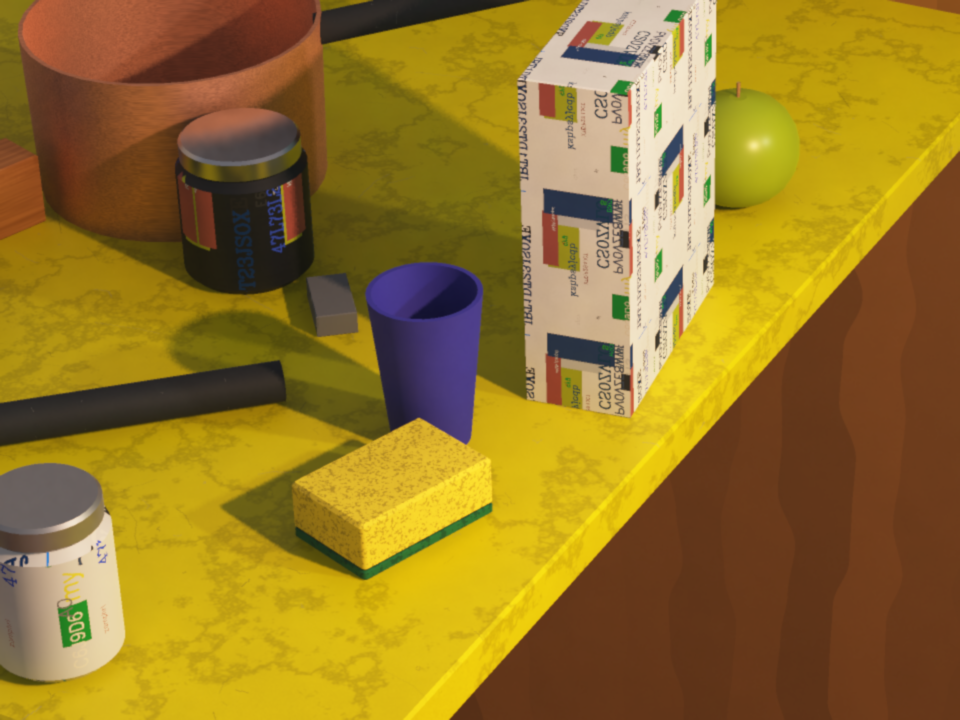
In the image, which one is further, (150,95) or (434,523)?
(150,95)

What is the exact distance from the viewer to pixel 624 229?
164.4 centimetres

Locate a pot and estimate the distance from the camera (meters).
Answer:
(139,127), 1.862 meters

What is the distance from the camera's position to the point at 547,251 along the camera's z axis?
1671mm

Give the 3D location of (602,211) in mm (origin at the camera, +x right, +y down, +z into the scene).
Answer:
(69, -83, 1644)

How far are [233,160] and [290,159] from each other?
0.038 m

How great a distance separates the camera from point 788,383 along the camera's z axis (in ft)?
7.896

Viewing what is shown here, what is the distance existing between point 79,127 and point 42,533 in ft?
1.579

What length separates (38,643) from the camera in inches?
58.85

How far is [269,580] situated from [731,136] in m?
0.478

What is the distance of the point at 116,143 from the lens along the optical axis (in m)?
1.873

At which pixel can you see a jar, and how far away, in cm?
(244, 201), 180.5 cm

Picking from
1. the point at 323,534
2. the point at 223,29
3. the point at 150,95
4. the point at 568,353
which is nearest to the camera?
the point at 323,534

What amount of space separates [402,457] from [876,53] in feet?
2.142

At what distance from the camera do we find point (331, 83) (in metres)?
2.099

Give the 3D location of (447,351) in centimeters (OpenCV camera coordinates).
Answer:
(-1.8, -0.5, 163.9)

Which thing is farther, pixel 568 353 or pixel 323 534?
pixel 568 353

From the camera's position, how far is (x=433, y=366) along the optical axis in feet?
5.388

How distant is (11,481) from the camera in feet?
4.921
